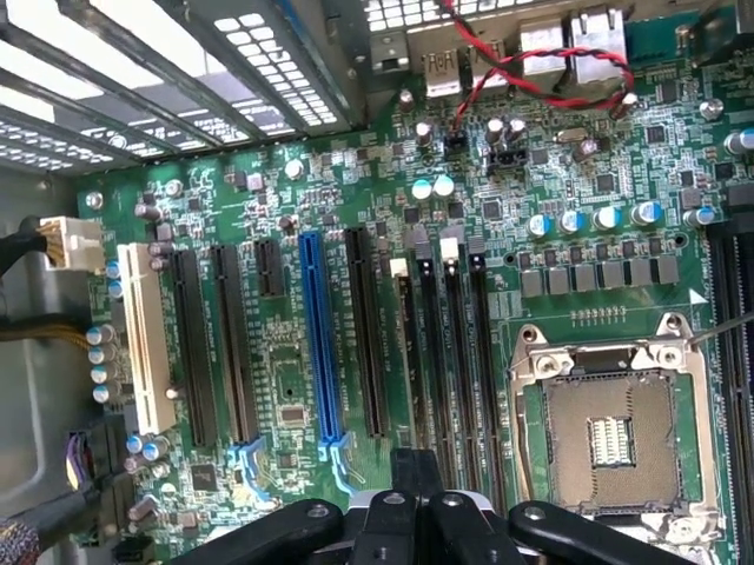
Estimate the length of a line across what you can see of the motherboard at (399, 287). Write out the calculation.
Physical span ≈ 27.8 cm
Edge pixels: (89, 286), (715, 289)
Apparent span = √((715 − 89)² + (289 − 286)²) = 626 px
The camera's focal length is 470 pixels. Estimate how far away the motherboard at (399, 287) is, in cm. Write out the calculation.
Depth = focal length × physical span / apparent span = 470 × 27.8 / 626 = 20.9 cm
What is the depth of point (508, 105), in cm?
19.2
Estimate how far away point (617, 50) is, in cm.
15.8
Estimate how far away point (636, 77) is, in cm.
18.5
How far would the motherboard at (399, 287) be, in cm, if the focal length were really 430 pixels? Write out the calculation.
Depth = focal length × physical span / apparent span = 430 × 27.8 / 626 = 19.1 cm
